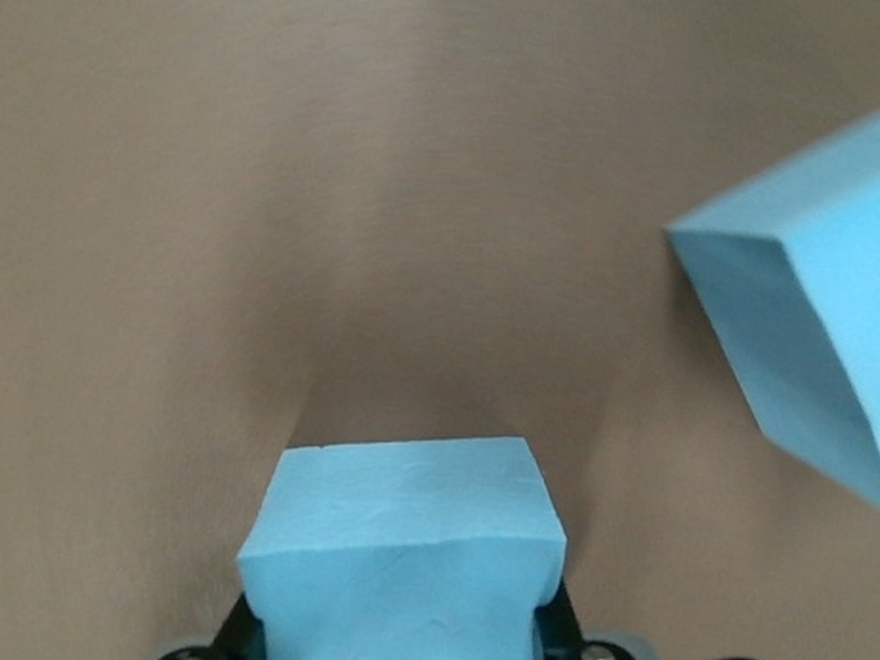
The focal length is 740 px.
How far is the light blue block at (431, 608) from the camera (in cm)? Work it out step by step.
Actual span ≈ 5.0 cm
Edges: (254, 608), (535, 608)
Apparent span = 535 - 254 = 281 px
Distance from the camera = focal length × actual span / apparent span = 740 × 5.0 / 281 = 13.2 cm
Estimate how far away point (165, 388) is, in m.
0.179
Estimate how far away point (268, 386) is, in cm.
18.0
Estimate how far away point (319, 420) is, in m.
0.182
